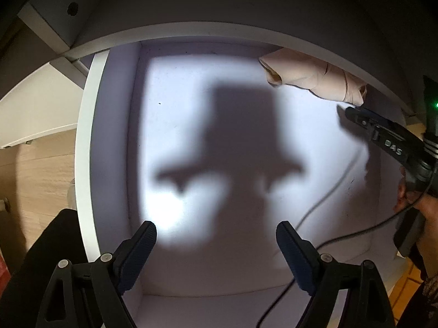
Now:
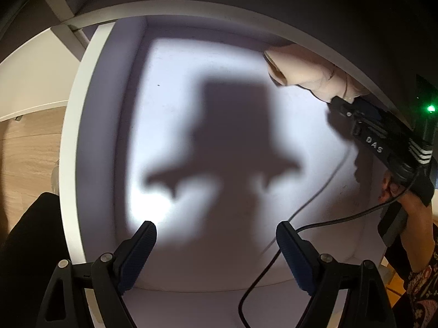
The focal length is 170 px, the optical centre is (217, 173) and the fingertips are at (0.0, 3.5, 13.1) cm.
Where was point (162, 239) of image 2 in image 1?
[174, 242]
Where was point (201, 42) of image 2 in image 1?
[194, 56]
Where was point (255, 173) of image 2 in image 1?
[257, 175]
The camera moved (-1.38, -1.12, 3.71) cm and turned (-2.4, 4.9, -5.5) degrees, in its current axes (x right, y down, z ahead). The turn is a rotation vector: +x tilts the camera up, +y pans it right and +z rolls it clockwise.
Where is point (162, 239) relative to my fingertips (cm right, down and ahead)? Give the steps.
Same point in image 1: (174, 242)
Lens distortion: too large to triangulate
Depth ≈ 15.4 cm
Right of the camera ≈ -5.4 cm
Down from the camera ≈ 6.6 cm
Offset = (right, down, depth) − fingertips = (-5.4, 6.6, 15.4) − (0.0, 3.5, 13.1) = (-5.4, 3.1, 2.3) cm
Between the fingers? no
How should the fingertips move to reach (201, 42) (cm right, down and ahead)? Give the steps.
Same point in image 1: (194, 56)
Lens distortion: too large to triangulate
Depth ≈ 14.4 cm
Right of the camera ≈ -1.7 cm
Down from the camera ≈ -14.4 cm
Offset = (right, down, depth) − fingertips = (-1.7, -14.4, 14.4) − (0.0, 3.5, 13.1) = (-1.7, -17.9, 1.3) cm
Between the fingers? no
